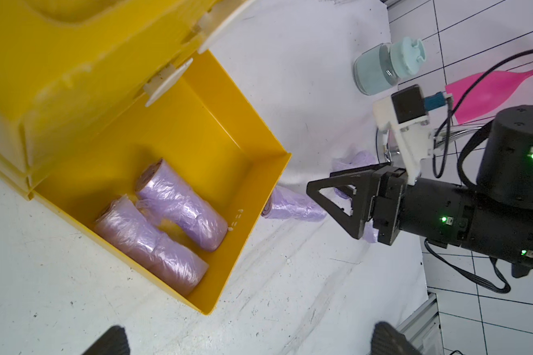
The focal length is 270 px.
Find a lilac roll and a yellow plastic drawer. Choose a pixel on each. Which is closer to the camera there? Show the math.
Lilac roll: pixel (122, 226), depth ≈ 22.2 cm
Yellow plastic drawer: pixel (22, 33), depth ≈ 4.5 cm
Comparison: 4.5 < 22.2
Answer: yellow plastic drawer
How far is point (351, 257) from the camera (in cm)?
47.8
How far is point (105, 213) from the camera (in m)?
0.222
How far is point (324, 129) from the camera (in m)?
0.472
